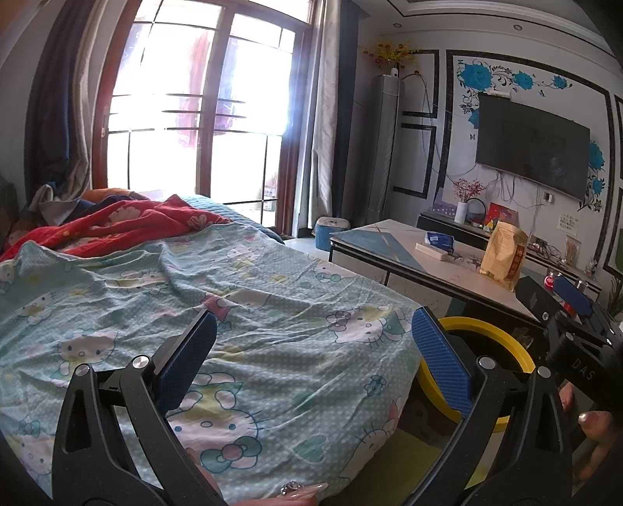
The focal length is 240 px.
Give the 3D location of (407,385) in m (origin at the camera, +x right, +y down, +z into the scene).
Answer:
(0.111, 0.160, 0.231)

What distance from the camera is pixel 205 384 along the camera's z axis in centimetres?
18.7

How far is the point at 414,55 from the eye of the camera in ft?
6.185

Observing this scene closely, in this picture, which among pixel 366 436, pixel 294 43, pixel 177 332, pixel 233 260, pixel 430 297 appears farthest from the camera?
pixel 294 43

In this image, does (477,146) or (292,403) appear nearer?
(292,403)

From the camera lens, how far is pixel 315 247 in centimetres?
210.9

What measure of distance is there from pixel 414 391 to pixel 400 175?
98.99 inches

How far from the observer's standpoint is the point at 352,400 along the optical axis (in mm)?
195

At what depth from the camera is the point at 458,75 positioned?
1660mm

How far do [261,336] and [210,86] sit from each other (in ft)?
5.914

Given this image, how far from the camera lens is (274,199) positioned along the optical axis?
2.200 meters

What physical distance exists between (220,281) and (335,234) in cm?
81.0

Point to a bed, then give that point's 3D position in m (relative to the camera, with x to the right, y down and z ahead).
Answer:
(234, 296), at (-0.114, 0.071, 0.336)

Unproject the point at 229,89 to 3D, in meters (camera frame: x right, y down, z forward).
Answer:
(-0.637, -1.243, 1.497)

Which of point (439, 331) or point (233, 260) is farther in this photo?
point (233, 260)

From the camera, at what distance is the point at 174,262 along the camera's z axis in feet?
1.270

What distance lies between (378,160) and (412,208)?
64.9 cm

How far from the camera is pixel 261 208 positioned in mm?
2151
